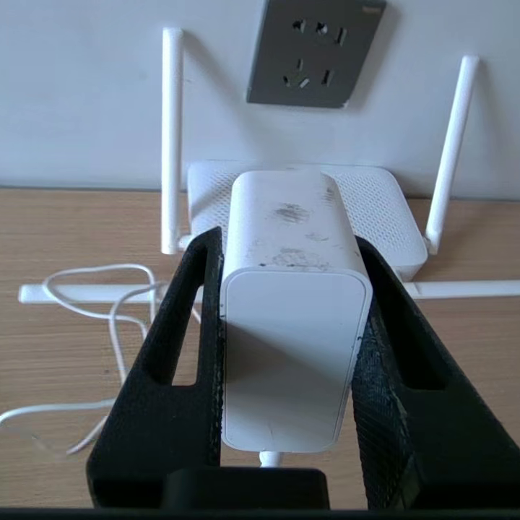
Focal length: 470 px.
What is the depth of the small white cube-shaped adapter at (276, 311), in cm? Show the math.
Actual span ≈ 3.0 cm
Edges: (220, 311), (367, 311)
Span in the image = 367 - 220 = 147 px
Distance from the camera = focal length × actual span / span in the image = 470 × 3.0 / 147 = 9.6 cm
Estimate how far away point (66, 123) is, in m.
0.38
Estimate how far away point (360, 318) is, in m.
0.10
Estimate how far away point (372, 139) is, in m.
0.45
